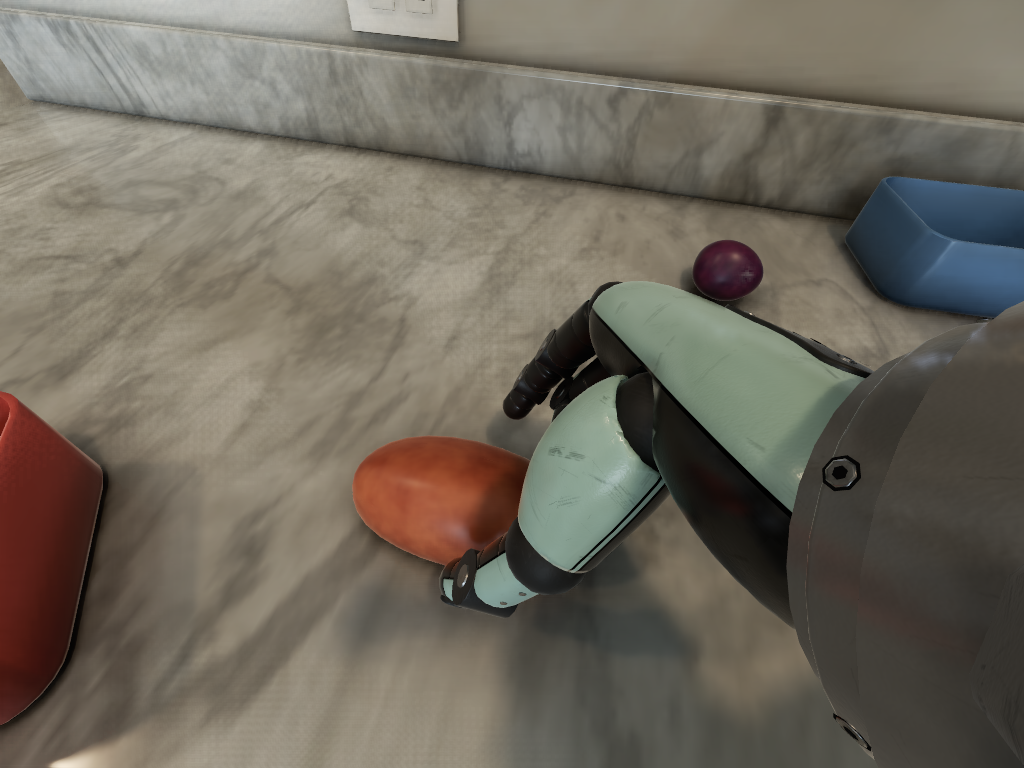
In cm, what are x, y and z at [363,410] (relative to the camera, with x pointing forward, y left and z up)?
(26.3, 9.0, -1.6)

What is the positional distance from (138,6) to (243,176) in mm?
252

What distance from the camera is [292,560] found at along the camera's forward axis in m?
0.202

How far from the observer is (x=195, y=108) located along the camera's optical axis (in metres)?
0.549

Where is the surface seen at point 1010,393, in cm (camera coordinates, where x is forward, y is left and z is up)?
(3.6, -4.2, -0.1)

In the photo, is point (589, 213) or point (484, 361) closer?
point (484, 361)

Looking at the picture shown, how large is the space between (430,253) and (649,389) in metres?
0.334

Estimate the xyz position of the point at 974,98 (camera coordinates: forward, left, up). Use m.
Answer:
(0.384, -0.410, 0.253)

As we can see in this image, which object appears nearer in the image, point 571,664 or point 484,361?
point 571,664

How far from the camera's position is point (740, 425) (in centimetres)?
6.4

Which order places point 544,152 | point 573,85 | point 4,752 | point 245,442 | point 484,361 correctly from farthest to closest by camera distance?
1. point 544,152
2. point 573,85
3. point 484,361
4. point 245,442
5. point 4,752

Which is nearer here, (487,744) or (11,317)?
(487,744)

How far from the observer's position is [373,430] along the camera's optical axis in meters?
0.253

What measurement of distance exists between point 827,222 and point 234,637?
23.35 inches

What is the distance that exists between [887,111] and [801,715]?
490 millimetres

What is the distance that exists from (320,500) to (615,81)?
45.4 cm

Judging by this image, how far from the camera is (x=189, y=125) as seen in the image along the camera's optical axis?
22.27 inches

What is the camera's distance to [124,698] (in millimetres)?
165

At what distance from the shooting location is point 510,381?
11.17 inches

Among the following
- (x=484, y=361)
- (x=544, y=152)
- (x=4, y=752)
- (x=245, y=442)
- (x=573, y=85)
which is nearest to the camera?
(x=4, y=752)

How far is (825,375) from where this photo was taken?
66mm

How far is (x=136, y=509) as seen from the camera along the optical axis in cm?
21.5

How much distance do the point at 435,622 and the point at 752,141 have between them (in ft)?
1.640
